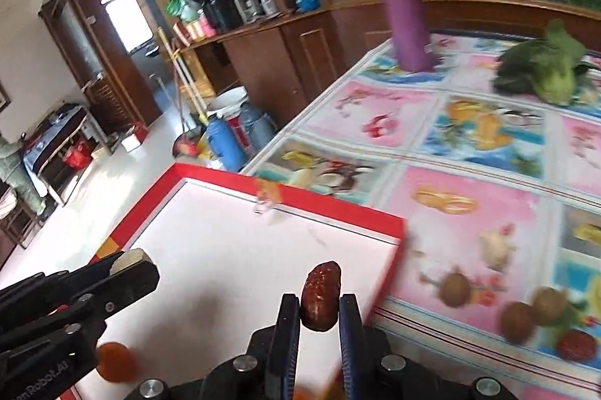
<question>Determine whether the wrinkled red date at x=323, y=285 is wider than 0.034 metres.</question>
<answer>no</answer>
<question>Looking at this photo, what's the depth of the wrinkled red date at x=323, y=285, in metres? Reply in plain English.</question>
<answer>Somewhere near 0.125 metres.</answer>
